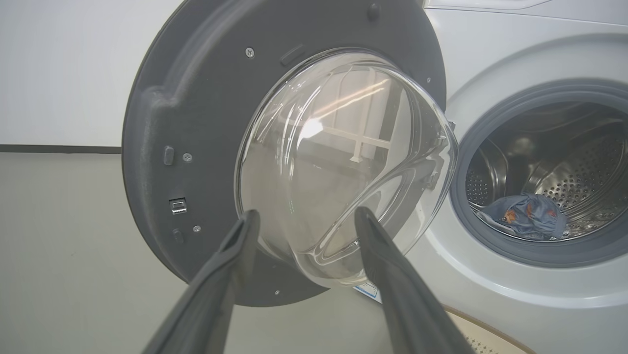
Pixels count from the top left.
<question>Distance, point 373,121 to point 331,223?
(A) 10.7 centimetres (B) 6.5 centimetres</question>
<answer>(A) 10.7 centimetres</answer>
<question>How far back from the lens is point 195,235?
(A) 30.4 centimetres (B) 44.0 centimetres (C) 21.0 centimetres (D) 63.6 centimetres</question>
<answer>(C) 21.0 centimetres</answer>
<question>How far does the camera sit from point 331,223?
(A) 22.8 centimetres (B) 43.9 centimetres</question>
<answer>(A) 22.8 centimetres</answer>
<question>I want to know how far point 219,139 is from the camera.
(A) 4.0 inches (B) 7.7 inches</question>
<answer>(B) 7.7 inches</answer>
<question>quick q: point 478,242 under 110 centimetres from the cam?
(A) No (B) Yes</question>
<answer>(B) Yes</answer>
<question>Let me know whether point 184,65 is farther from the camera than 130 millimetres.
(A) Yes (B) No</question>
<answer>(A) Yes</answer>
